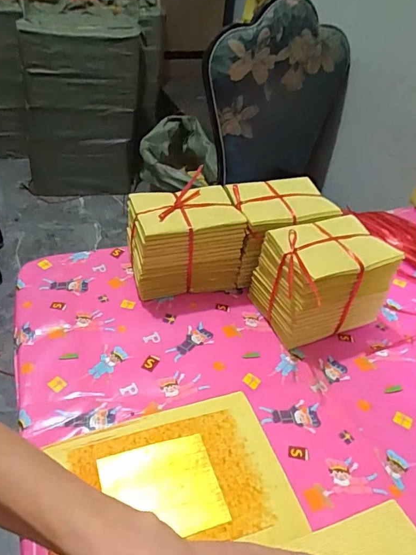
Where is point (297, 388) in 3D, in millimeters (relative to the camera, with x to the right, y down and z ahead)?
(121, 151, 568)

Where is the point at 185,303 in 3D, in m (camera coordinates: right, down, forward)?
(-0.037, 0.042, 0.661)

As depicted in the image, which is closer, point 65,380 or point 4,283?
point 65,380

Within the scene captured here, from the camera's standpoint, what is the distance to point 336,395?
568mm

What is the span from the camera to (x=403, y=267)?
773 millimetres

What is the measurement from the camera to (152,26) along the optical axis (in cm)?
215.7

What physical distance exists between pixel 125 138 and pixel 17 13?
0.770 metres

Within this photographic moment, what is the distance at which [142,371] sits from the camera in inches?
21.99

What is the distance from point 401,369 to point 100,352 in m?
0.430

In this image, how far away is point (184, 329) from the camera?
2.036 ft

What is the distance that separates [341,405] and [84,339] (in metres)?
0.363

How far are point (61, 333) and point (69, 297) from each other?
0.075 m

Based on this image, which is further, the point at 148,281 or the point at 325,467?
the point at 148,281

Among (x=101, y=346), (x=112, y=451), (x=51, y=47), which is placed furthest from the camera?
(x=51, y=47)

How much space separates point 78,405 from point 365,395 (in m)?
0.380

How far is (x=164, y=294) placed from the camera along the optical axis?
2.176 feet

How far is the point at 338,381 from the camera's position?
586 mm

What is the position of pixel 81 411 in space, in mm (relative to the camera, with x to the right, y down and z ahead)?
(-157, 167, 502)

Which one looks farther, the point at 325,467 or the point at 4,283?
the point at 4,283

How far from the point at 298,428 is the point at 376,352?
19.1 centimetres

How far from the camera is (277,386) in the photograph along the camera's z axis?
567 millimetres

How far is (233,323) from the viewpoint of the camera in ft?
2.095

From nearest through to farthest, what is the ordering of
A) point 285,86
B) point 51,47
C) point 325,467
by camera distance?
point 325,467 → point 285,86 → point 51,47
